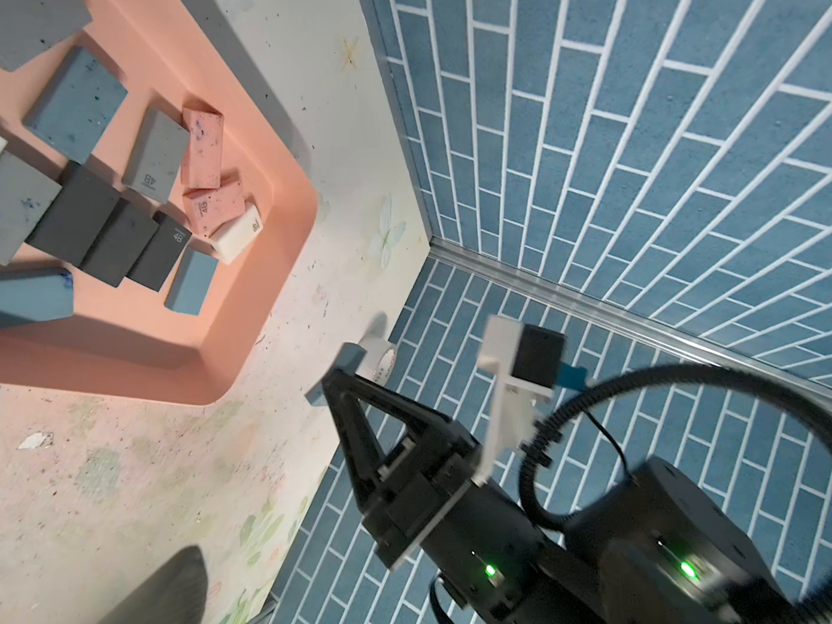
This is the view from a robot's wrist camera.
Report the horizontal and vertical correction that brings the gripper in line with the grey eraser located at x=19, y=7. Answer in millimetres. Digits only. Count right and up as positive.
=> (-156, 122)
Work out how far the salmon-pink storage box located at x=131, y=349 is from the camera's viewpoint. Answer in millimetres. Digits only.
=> 282
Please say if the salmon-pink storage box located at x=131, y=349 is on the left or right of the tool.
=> left
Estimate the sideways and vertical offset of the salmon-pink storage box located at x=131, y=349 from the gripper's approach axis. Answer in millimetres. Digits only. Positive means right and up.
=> (-190, -55)
